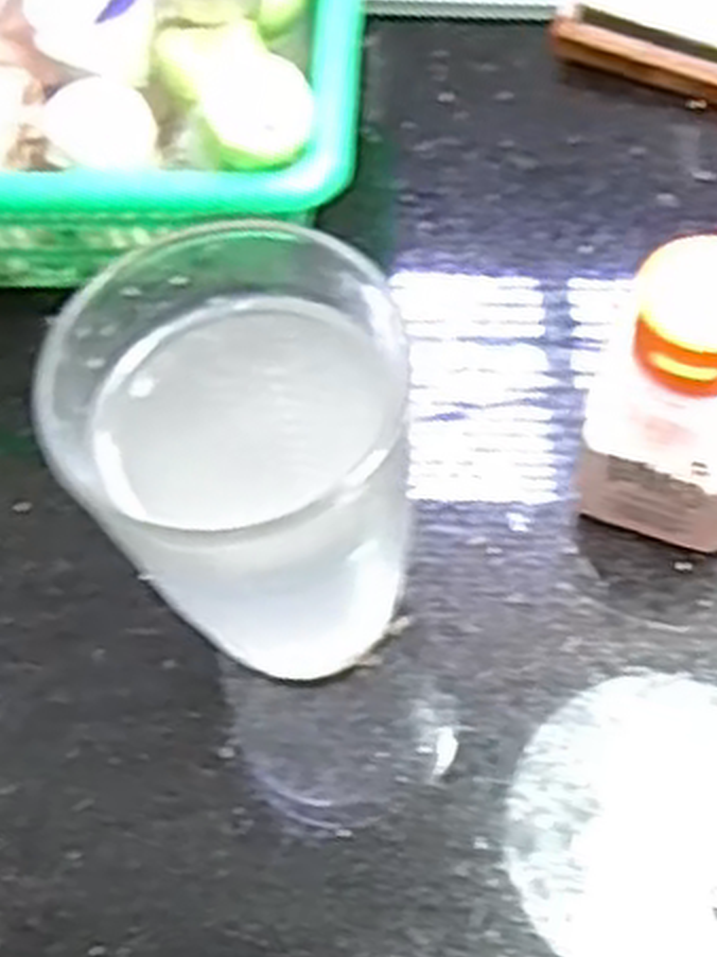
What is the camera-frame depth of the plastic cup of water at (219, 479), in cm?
26.6
